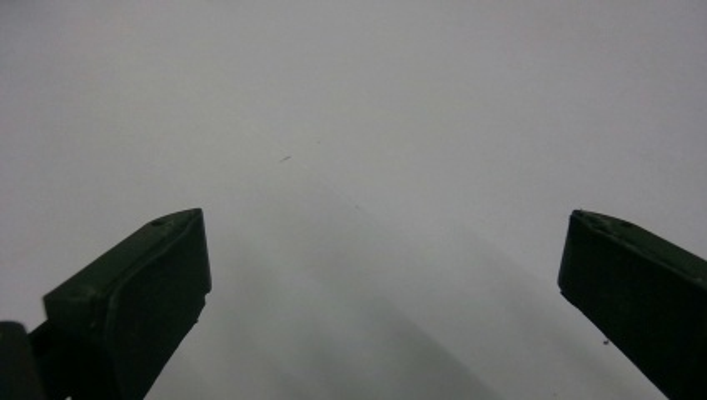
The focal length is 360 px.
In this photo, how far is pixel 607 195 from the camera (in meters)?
0.167

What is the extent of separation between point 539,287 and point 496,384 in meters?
0.042

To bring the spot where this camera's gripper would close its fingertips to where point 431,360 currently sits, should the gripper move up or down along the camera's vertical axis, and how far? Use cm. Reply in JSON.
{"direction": "down", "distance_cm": 4.6}

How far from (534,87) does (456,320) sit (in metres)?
0.159

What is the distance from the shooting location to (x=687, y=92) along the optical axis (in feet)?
0.734

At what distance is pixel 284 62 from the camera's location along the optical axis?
0.214 m

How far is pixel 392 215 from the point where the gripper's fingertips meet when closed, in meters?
0.041

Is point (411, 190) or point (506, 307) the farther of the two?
point (411, 190)

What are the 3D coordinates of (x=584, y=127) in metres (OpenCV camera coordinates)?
(0.127, -0.039, 0.197)

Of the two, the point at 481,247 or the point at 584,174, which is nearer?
the point at 481,247

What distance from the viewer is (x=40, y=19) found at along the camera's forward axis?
0.224 metres

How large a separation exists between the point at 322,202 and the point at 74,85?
0.495 feet

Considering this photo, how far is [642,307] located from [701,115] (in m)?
0.216

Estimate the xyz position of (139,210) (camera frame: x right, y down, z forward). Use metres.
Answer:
(-0.086, 0.005, 0.145)

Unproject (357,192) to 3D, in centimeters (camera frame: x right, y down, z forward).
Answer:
(0.2, -0.3, 15.8)

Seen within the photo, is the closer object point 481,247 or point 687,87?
point 481,247

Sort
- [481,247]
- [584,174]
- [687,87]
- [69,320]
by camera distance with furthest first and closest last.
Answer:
[687,87] > [584,174] > [481,247] > [69,320]

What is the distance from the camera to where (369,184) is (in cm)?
16.2

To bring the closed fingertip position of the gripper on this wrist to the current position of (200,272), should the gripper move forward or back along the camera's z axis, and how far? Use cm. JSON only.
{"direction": "back", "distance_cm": 3.0}

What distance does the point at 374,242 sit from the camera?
5.66 inches

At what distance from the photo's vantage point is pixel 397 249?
14.2cm

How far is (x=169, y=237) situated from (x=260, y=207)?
0.078 m

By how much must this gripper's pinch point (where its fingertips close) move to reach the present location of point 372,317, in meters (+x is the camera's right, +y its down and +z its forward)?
(-0.002, 0.034, 0.013)

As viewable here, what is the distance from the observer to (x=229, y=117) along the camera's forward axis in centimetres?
18.1

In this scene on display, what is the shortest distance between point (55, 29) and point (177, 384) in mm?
233

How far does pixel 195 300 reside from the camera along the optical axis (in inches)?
3.13

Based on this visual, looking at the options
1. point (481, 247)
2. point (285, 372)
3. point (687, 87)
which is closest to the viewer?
point (285, 372)
